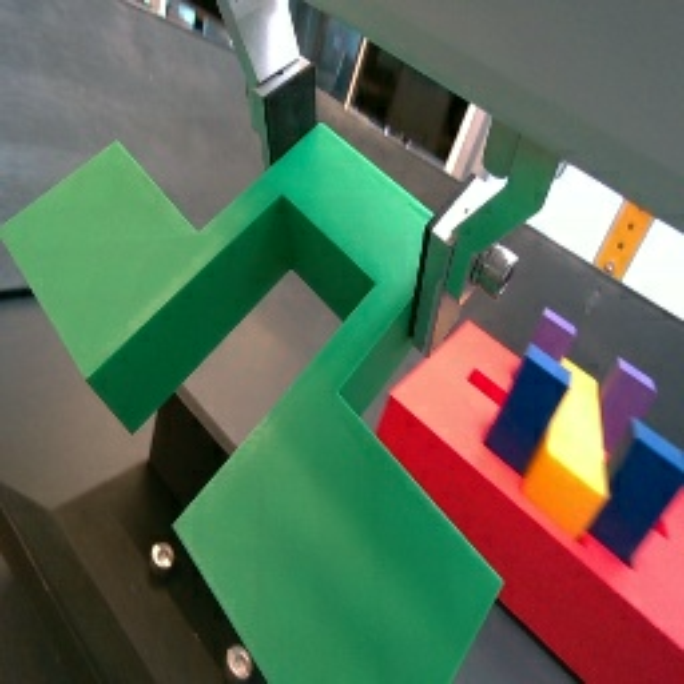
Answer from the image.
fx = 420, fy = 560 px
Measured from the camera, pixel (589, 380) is 40 cm away.
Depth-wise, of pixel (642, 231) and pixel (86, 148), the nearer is pixel (86, 148).
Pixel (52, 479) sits 21 cm from the camera.
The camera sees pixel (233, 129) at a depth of 49 cm.
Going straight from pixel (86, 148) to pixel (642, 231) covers 60 cm.
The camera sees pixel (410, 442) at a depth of 28 cm.
